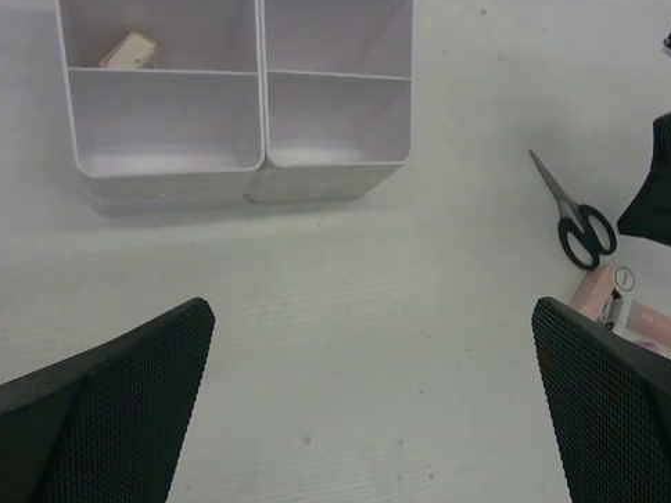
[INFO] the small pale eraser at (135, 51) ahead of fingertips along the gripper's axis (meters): 0.206
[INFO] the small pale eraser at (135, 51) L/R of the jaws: left
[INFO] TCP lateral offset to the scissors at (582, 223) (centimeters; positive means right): +17.7
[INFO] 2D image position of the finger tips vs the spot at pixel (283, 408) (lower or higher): higher
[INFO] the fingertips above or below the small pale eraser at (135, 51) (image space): below
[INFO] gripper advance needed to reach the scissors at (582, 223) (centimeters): 25.1
